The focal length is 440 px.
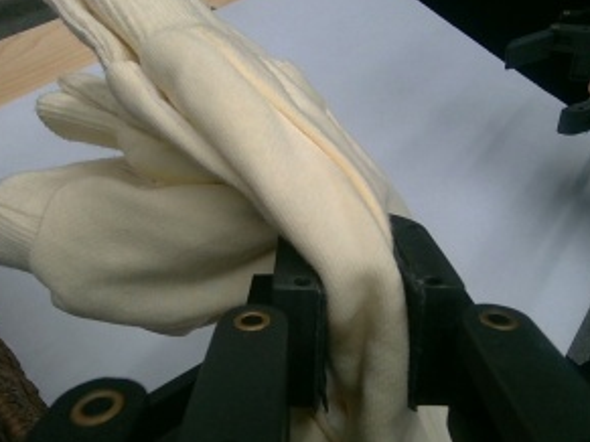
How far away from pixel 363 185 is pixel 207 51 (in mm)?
42

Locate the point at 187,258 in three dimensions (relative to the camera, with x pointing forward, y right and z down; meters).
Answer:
(0.104, -0.025, 0.009)

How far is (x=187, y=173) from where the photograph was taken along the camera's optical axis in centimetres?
9.9

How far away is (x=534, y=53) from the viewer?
0.376 metres

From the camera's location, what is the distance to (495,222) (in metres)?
0.432

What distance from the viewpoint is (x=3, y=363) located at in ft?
0.828

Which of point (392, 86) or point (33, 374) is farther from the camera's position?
point (392, 86)

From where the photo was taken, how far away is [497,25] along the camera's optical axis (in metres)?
0.616

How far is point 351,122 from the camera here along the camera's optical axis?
0.458 meters

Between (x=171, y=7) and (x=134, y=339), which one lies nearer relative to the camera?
(x=171, y=7)

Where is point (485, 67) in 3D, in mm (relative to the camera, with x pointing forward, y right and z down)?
(553, 242, -194)

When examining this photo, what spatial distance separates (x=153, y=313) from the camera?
11.4 cm

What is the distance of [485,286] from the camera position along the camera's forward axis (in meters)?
0.392

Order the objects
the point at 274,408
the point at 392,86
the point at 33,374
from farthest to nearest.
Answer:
the point at 392,86 > the point at 33,374 > the point at 274,408

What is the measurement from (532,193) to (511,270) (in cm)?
10.5

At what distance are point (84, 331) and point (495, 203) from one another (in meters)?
0.389

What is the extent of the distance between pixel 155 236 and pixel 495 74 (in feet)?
1.854

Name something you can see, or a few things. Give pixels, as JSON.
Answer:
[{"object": "cream knitted garment", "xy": [207, 185]}]
